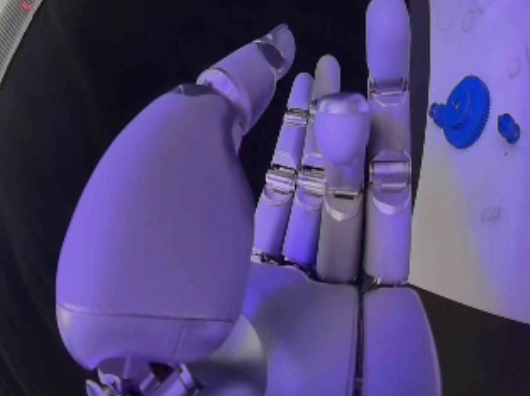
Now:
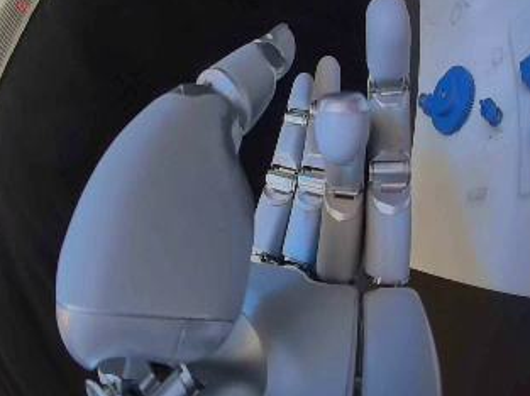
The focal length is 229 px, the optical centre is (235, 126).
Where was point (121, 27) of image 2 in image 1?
[122, 28]
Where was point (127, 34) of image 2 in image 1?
[129, 35]
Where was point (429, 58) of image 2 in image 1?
[440, 66]
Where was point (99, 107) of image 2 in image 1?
[99, 109]
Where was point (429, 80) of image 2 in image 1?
[441, 89]
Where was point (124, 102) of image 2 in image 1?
[125, 104]
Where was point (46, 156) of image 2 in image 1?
[46, 157]
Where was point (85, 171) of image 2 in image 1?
[85, 174]
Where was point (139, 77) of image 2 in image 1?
[140, 78]
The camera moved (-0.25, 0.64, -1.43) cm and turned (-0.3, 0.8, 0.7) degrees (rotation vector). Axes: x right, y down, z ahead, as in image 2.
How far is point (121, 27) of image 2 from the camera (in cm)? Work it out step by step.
Same point in image 1: (122, 28)
Lens distortion: too large to triangulate
Estimated depth ≈ 73.8 cm
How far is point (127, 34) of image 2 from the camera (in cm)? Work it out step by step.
Same point in image 1: (129, 35)
Lens distortion: too large to triangulate
Estimated depth ≈ 72.6 cm
